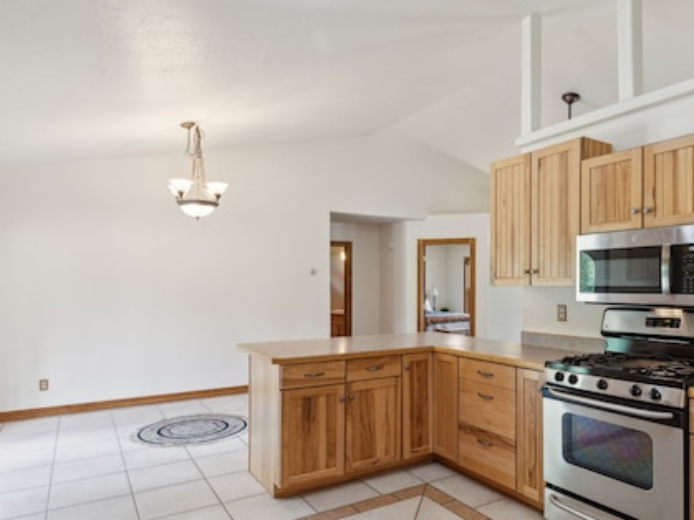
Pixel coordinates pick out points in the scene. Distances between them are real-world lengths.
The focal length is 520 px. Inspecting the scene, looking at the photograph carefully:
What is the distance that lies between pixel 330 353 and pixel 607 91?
3.74 meters

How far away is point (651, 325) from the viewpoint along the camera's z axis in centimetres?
271

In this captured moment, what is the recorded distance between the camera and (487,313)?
7.26 meters

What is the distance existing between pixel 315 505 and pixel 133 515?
103 cm

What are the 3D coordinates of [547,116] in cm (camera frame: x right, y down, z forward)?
(223, -157, 574)

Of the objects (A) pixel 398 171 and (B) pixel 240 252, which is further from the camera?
(A) pixel 398 171

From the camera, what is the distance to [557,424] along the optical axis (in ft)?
8.56

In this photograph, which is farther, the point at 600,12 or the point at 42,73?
the point at 600,12

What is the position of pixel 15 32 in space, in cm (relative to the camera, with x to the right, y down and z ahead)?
(-141, -97, 244)

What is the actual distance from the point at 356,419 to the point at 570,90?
12.5 feet

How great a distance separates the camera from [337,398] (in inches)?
127

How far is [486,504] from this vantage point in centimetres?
296

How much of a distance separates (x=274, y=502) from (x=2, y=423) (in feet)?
11.4

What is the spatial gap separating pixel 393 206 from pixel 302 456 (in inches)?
188

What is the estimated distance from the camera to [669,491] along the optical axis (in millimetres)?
2083

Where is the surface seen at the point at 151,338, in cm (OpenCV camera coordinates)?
(-210, 87, 583)

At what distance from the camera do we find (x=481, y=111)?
20.1ft

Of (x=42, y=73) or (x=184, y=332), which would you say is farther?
(x=184, y=332)

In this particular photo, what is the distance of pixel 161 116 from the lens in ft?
14.0

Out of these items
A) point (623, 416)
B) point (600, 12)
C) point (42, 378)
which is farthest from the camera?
point (42, 378)

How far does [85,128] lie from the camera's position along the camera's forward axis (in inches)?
167

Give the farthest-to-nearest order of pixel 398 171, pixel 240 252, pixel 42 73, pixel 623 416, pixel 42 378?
pixel 398 171, pixel 240 252, pixel 42 378, pixel 42 73, pixel 623 416

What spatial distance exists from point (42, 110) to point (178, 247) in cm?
254
